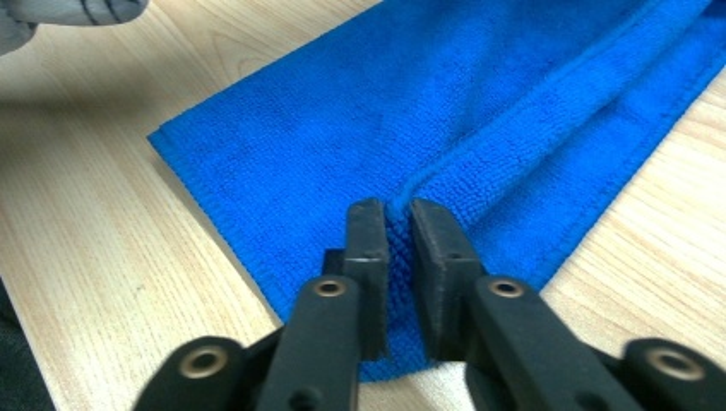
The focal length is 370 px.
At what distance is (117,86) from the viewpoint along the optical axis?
0.183 meters

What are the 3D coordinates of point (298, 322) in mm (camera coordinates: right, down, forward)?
(-10, 19, 59)

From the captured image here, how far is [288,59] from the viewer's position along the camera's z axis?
0.174 metres

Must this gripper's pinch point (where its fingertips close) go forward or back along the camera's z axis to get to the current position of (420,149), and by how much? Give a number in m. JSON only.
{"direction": "forward", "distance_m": 0.028}

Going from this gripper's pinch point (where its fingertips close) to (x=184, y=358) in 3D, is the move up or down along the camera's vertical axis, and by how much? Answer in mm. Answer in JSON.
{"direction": "down", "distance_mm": 17}

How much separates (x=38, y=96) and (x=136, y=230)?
10.3 centimetres

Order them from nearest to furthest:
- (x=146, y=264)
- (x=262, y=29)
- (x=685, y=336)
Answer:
1. (x=685, y=336)
2. (x=146, y=264)
3. (x=262, y=29)

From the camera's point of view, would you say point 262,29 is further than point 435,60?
Yes

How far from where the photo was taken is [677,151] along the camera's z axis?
0.490 ft

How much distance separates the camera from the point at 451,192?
11.1 cm

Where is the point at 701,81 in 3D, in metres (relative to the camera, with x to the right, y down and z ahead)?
(0.150, -0.055, 0.164)

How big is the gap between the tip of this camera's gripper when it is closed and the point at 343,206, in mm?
23

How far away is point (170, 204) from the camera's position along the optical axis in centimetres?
14.9

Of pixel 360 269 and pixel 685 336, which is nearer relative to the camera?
pixel 360 269

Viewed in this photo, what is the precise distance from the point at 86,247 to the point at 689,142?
244mm

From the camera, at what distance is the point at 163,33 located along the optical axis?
0.201 metres

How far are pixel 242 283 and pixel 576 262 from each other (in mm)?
115

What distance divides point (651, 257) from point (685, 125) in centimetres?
6.7

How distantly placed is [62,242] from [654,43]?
26.0 cm

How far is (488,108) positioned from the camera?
0.160 meters

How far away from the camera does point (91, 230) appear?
0.145 meters

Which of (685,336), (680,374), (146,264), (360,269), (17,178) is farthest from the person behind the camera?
(17,178)

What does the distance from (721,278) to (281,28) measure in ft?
0.710

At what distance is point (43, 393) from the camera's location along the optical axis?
120 mm

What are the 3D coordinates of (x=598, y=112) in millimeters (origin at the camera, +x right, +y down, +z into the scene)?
(99, -39, 156)

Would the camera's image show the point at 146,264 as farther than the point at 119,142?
No

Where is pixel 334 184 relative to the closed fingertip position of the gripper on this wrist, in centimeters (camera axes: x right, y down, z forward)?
(-1.9, -1.4, 2.3)
